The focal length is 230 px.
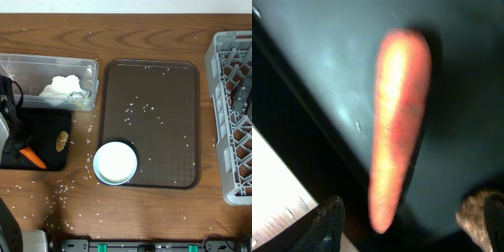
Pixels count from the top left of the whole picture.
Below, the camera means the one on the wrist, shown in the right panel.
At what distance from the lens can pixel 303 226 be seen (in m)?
0.070

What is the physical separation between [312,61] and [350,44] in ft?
0.093

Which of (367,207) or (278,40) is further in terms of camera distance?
(367,207)

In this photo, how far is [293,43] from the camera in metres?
0.157

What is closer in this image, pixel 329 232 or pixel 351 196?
pixel 329 232

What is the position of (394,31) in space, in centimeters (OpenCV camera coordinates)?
(1.1, -6.0, 14.3)

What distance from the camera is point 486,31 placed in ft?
0.443

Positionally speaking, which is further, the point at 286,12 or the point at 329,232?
the point at 286,12

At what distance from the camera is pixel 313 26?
0.151m

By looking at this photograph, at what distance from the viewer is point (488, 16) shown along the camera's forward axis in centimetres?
13.2

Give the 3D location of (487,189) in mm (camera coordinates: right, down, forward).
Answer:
(88, 51, 171)

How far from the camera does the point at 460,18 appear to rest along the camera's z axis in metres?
0.135

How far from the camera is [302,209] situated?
0.201 m

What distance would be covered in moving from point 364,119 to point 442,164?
0.068m

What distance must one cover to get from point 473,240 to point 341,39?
17.7 centimetres

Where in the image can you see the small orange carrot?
(395, 119)

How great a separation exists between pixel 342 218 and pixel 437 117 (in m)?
0.094

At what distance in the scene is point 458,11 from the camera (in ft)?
0.440
